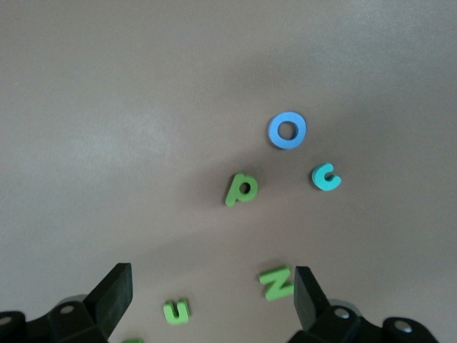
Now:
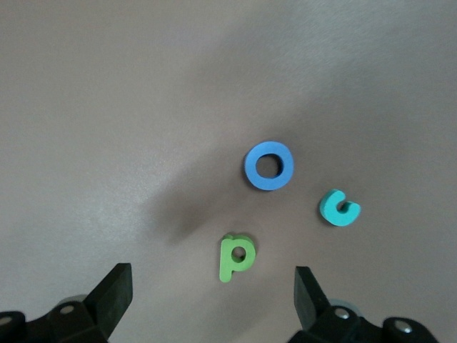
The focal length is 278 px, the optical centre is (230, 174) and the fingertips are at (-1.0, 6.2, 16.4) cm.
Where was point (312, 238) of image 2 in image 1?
[300, 193]
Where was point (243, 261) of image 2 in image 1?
[247, 194]
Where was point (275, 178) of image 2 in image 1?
[289, 140]
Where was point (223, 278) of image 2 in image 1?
[228, 203]
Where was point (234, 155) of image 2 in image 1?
[264, 115]
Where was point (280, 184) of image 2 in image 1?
[291, 146]
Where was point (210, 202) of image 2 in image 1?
[235, 144]
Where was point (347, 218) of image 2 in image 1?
[330, 185]
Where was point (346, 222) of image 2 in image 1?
[328, 188]
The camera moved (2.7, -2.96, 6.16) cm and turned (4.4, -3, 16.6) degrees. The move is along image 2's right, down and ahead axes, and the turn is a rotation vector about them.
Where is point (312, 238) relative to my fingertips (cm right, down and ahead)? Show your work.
Match in image 1: (300, 193)
Lens distortion: small
Corrected for the turn = (300, 193) rotated by (-4.4, 3, -16.6) degrees = (322, 191)
Disparity in y = 191 − 238 = -47 px
Pixels from centre = 191 − 174 = 17 px
Depth = (focal length × move down − pixels from centre × move ahead) / disparity = (278 × (-2.96) − 17 × 6.16) / (-47) = (-822.88 − 104.72) / (-47) = -927.6 / (-47) = 19.7 cm
Right of the camera = (x − centre x) × depth / focal length = (312 − 230) × 19.7 / 278 = 5.8 cm
Down from the camera = (y − centre y) × depth / focal length = (238 − 174) × 19.7 / 278 = 4.5 cm
From the fingertips = (right, down, depth) − fingertips = (5.8, 4.5, 19.7) − (-1.0, 6.2, 16.4) = (6.8, -1.7, 3.3) cm
If I closed now, would that point be between the fingertips? no
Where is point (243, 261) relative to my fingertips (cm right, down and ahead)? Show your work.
Match in image 1: (247, 194)
Lens distortion: small
Corrected for the turn = (247, 194) rotated by (-4.4, 3, -16.6) degrees = (270, 208)
Disparity in y = 208 − 261 = -53 px
Pixels from centre = 208 − 174 = 34 px
Depth = (focal length × move down − pixels from centre × move ahead) / disparity = (278 × (-2.96) − 34 × 6.16) / (-53) = (-822.88 − 209.44) / (-53) = -1032.32 / (-53) = 19.5 cm
Right of the camera = (x − centre x) × depth / focal length = (243 − 230) × 19.5 / 278 = 0.9 cm
Down from the camera = (y − centre y) × depth / focal length = (261 − 174) × 19.5 / 278 = 6.1 cm
From the fingertips = (right, down, depth) − fingertips = (0.9, 6.1, 19.5) − (-1.0, 6.2, 16.4) = (1.9, -0.1, 3.1) cm
If I closed now, would that point be between the fingertips? no
